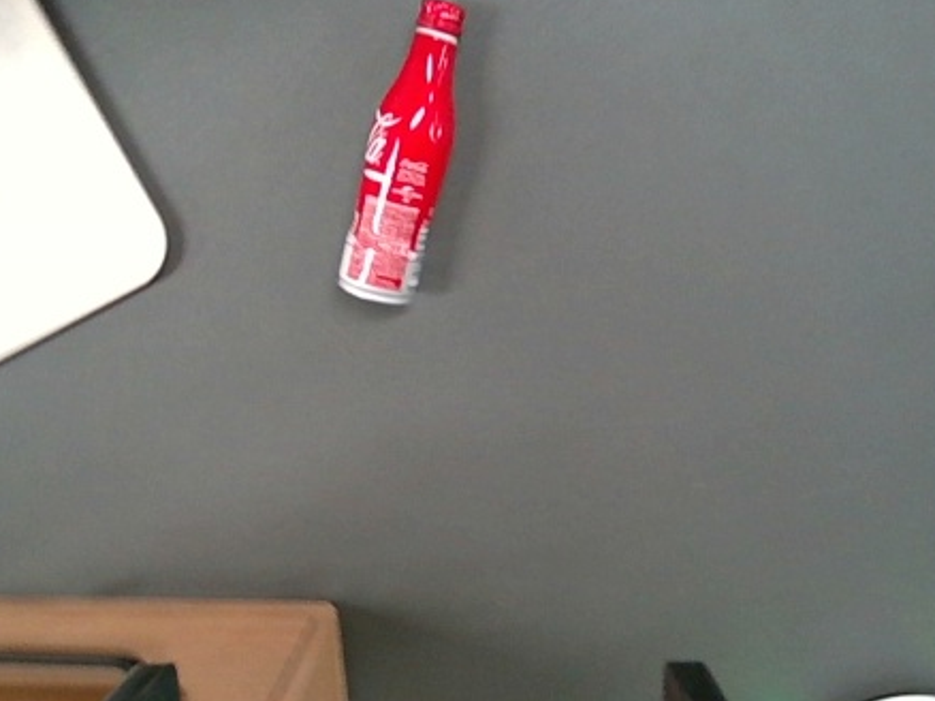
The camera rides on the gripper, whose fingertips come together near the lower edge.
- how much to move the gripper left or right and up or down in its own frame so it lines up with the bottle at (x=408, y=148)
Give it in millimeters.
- 26 millimeters left, then 159 millimeters up
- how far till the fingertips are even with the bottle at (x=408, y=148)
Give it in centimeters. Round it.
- 37 centimeters
